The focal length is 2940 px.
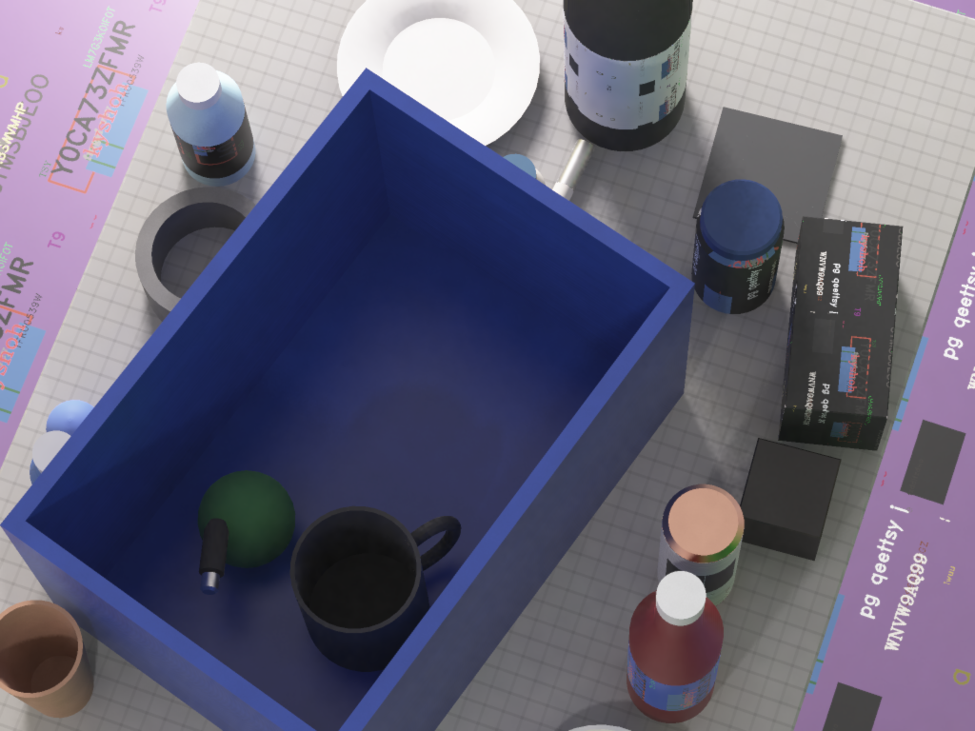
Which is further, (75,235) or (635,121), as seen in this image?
(75,235)

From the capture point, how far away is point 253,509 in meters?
1.976

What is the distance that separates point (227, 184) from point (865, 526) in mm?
820

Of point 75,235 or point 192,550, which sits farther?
point 75,235

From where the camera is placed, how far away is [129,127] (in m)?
2.834

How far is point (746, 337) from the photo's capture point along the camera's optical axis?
2.077 metres

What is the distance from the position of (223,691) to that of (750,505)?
0.395 m

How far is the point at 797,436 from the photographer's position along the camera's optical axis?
2036 millimetres

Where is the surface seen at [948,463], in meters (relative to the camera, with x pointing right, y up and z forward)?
(0.424, -0.090, 2.699)

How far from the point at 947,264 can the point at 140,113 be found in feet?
2.580

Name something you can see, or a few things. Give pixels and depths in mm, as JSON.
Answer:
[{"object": "cube", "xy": [787, 498], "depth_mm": 1977}, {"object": "can", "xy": [702, 538], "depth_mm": 1891}]

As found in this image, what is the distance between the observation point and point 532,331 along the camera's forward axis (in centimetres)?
208.0

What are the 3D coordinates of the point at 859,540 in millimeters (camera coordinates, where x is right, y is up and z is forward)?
(339, -159, 2678)

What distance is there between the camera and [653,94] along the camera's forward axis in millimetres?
2041

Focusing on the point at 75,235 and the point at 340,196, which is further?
the point at 75,235

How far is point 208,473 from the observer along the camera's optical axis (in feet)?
6.736

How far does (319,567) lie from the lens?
2.004 meters

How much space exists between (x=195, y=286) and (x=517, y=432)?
0.973 ft
